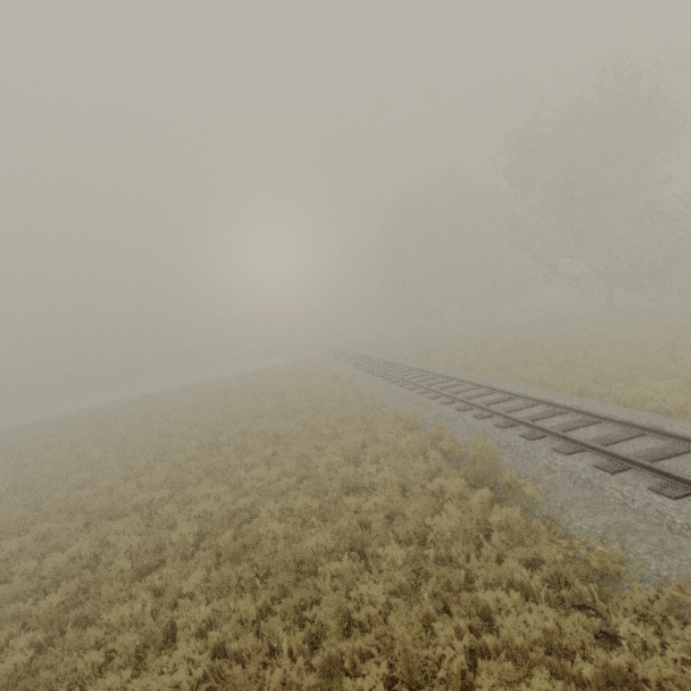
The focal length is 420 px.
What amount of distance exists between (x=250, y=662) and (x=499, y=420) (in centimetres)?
962

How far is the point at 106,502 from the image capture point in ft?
40.1

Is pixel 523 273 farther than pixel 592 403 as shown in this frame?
Yes

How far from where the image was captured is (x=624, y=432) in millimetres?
10369

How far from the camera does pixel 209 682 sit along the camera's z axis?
5.81m

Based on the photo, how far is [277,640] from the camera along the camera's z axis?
6.22 metres

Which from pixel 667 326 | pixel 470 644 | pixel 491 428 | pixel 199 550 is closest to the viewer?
pixel 470 644

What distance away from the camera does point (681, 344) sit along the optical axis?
18050 mm

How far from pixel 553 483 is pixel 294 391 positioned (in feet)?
66.9

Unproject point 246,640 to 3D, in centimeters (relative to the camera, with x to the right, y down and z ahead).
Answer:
(-146, 433, 613)

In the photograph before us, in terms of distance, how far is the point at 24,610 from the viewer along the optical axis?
25.4 feet

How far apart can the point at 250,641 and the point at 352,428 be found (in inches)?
417

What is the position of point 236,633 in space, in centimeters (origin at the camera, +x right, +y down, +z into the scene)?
(-169, 442, 640)

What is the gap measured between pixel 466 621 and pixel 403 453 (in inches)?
263

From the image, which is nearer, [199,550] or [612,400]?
[199,550]

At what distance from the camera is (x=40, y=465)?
18.8m

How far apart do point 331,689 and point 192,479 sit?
9320 millimetres

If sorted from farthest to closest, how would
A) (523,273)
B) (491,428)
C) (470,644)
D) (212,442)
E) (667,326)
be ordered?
(523,273) → (667,326) → (212,442) → (491,428) → (470,644)

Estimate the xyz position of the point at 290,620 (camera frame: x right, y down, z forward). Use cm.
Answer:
(-85, 417, 638)

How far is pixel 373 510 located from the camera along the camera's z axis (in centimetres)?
953

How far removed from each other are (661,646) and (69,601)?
973cm

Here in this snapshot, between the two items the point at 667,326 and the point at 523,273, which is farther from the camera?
the point at 523,273
